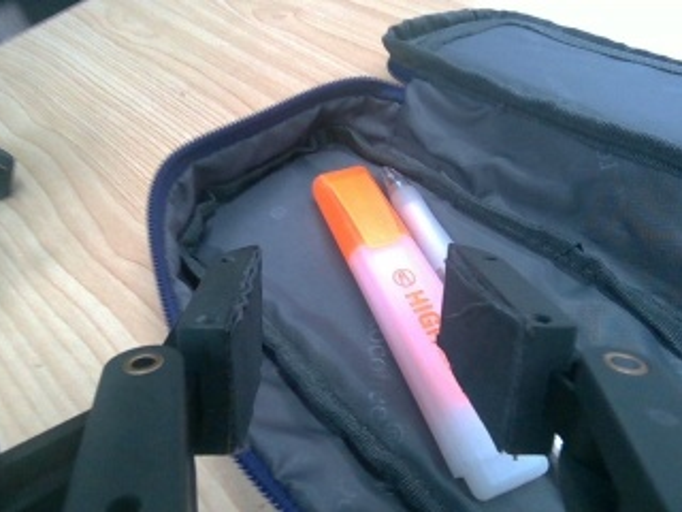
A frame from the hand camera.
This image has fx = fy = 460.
Question: Check whether the distance from the camera to the orange highlighter near (397, 310) is below 10in.
Answer: yes

Question: How far off is pixel (312, 154) from whoever took this picture in inches?
Answer: 8.0in

Question: Estimate the camera's range to the thin white pen near (418, 227). (Unit: inches)
Answer: 6.7in

Question: how about pixel (269, 216), is it farther than 3in from the camera
Answer: yes

Question: Pixel (610, 389): more than 4in from the lens or not?
Answer: no

